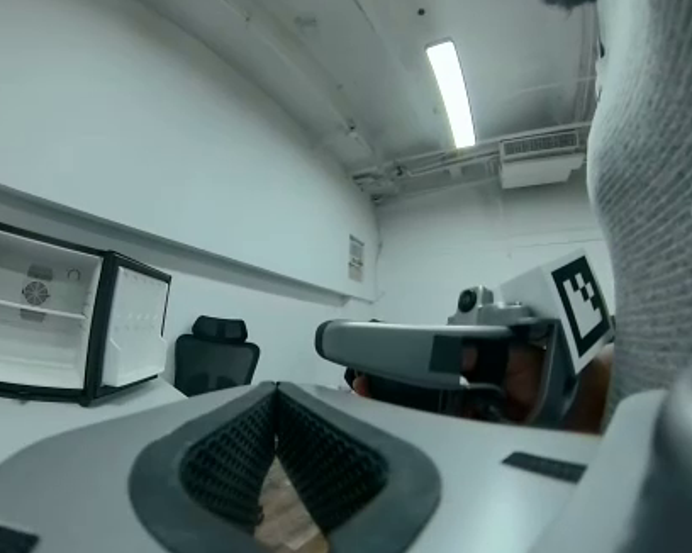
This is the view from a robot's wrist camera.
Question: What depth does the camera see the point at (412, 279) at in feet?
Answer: 11.8

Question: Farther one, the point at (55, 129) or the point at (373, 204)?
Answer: point at (373, 204)

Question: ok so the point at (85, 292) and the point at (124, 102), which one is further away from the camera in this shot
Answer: point at (124, 102)

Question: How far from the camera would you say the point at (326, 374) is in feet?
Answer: 9.2

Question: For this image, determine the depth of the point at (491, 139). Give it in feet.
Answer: 8.6

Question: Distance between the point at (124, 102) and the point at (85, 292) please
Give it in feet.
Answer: 3.8

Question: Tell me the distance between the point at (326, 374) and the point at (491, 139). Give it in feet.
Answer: 10.4

